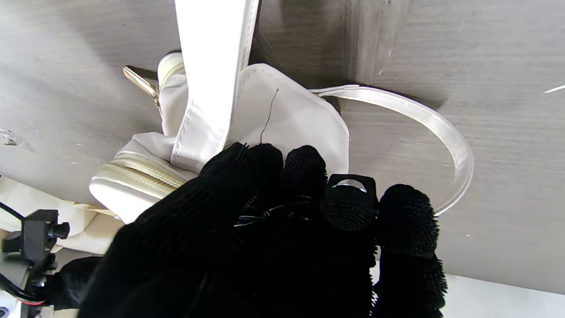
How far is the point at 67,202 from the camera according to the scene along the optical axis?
91.1cm

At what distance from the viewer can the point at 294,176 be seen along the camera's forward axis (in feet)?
0.378

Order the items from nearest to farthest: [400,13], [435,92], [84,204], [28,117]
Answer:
[400,13]
[435,92]
[28,117]
[84,204]

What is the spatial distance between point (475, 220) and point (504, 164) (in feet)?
0.397

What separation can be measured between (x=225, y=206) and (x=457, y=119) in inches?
5.68

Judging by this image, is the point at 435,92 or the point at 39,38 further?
the point at 39,38

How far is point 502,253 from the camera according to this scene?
330 mm

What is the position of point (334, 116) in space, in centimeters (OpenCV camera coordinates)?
(3.8, -3.4, 16.0)

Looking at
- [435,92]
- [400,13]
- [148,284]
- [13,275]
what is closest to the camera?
[148,284]

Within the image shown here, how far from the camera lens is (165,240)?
0.230ft

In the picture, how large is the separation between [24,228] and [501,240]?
1.712ft

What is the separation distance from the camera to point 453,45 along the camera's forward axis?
0.347 ft

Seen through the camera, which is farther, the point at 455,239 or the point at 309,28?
the point at 455,239

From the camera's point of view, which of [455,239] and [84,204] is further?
[84,204]

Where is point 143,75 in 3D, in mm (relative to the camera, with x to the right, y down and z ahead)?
(-96, -67, 173)

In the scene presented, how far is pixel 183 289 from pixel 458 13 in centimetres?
13.9

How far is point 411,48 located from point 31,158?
2.122 feet

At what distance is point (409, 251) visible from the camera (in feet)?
0.305

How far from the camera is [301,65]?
134mm

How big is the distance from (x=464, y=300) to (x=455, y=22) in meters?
0.610

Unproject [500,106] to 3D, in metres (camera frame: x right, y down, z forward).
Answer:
(0.120, -0.033, 0.127)

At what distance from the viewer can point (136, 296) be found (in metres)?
0.062

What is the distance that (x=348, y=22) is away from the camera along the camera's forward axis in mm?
108
